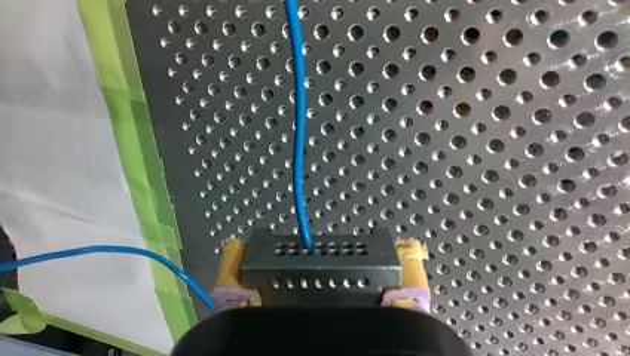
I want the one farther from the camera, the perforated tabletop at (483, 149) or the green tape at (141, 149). green tape
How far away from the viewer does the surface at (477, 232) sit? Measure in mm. 290
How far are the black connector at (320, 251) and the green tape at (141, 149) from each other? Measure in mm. 282
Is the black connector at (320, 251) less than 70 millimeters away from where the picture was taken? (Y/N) N
